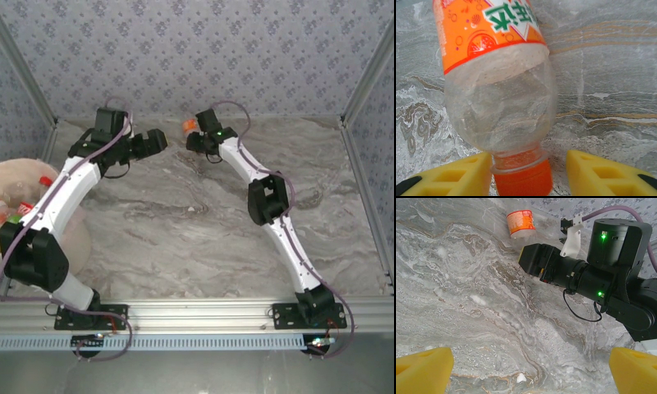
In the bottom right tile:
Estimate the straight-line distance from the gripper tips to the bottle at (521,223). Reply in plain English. Estimated at 0.312 metres.
